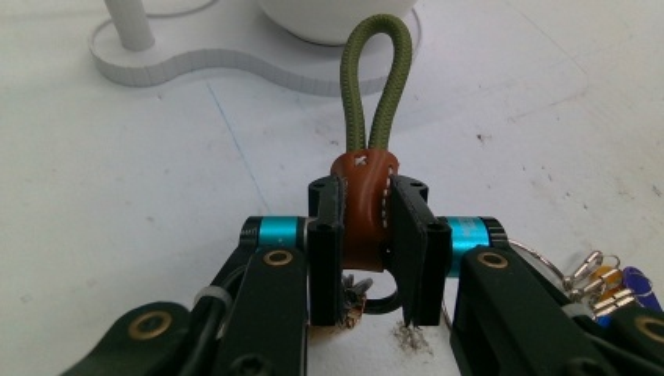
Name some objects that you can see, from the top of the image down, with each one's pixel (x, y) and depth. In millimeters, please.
1. white plastic stand: [135, 47], 225 mm
2. blue key: [635, 279], 202 mm

